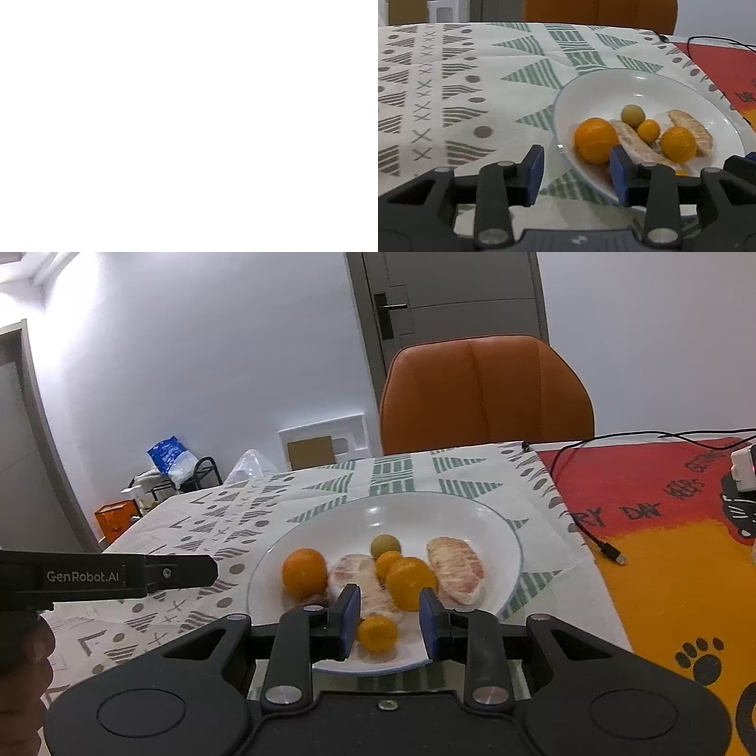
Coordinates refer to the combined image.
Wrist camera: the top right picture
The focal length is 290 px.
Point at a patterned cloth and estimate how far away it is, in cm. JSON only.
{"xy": [406, 95], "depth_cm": 29.4}
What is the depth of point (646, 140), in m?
0.291
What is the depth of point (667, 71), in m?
0.452
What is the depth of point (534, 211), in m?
0.217
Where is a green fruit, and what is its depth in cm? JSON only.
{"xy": [632, 115], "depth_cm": 30.8}
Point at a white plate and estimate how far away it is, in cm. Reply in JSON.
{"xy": [659, 87], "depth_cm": 35.0}
